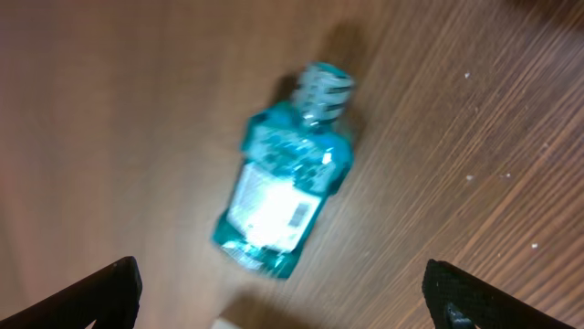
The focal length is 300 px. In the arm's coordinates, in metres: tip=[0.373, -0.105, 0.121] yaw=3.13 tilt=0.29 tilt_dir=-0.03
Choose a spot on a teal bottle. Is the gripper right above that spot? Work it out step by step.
Teal bottle: at (297, 164)
Going straight down, the gripper lands at: (337, 155)
Error right in the image ≈ -0.024 m
Error up in the image ≈ -0.006 m
Image right, in the arm's axes = (cos(yaw), sin(yaw)) = (cos(3.13), sin(3.13)) = (-1.000, 0.012)
Image up, in the arm's axes = (-sin(yaw), cos(yaw)) = (-0.012, -1.000)
Move = error right * image right + error up * image up = -0.024 * (-1.000, 0.012) + (-0.006) * (-0.012, -1.000) = (0.024, 0.006) m
Target = tip + move = (0.373, -0.105) + (0.024, 0.006) = (0.397, -0.099) m
Length of the move = sqrt(0.024^2 + 0.006^2) = 0.025 m
Lined up (within 0.02 m)? 0.025 >= 0.02, so no
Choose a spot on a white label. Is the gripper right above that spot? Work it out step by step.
White label: at (272, 209)
Going straight down, the gripper lands at: (337, 155)
Error right in the image ≈ -0.041 m
Error up in the image ≈ -0.044 m
Image right, in the arm's axes = (cos(yaw), sin(yaw)) = (cos(3.13), sin(3.13)) = (-1.000, 0.012)
Image up, in the arm's axes = (-sin(yaw), cos(yaw)) = (-0.012, -1.000)
Move = error right * image right + error up * image up = -0.041 * (-1.000, 0.012) + (-0.044) * (-0.012, -1.000) = (0.042, 0.044) m
Target = tip + move = (0.373, -0.105) + (0.042, 0.044) = (0.415, -0.061) m
Length of the move = sqrt(0.042^2 + 0.044^2) = 0.061 m
Lined up (within 0.02 m)? 0.061 >= 0.02, so no
